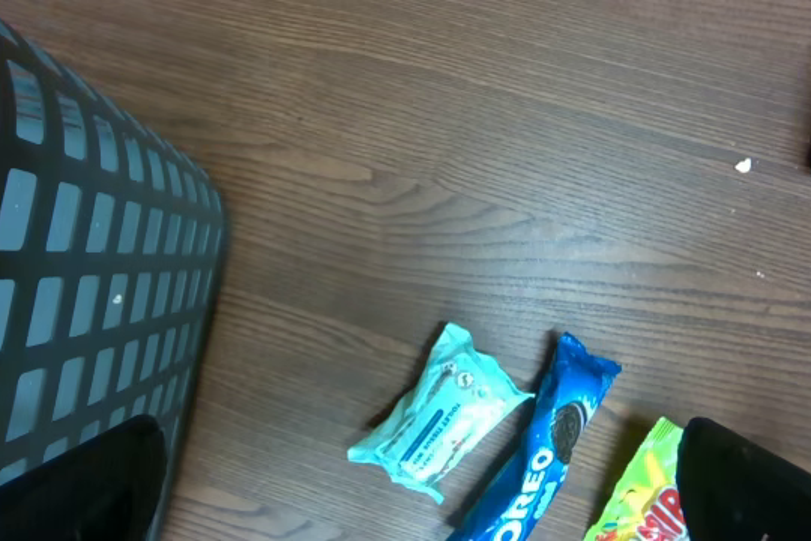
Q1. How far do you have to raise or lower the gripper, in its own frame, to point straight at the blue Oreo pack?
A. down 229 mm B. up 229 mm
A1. A

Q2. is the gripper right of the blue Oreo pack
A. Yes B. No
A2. B

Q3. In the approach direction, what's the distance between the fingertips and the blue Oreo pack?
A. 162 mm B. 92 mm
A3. A

